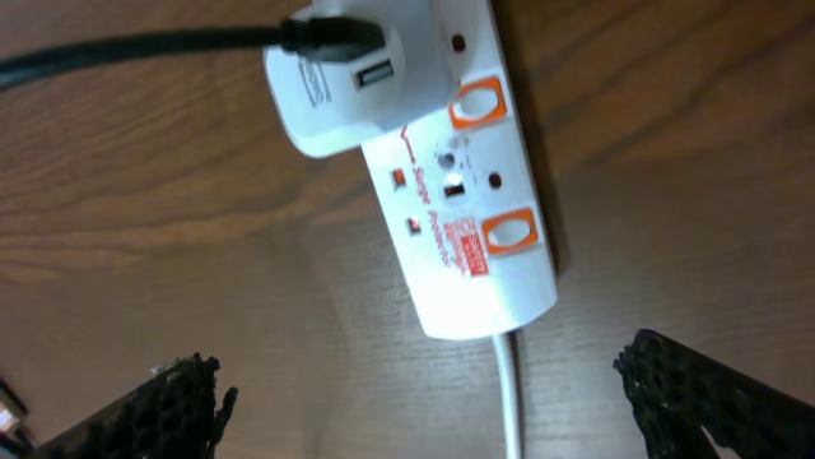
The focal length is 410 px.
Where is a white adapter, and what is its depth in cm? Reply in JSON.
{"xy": [347, 102], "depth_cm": 14.0}
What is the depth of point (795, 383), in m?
0.178
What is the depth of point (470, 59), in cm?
15.6
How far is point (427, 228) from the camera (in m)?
0.183
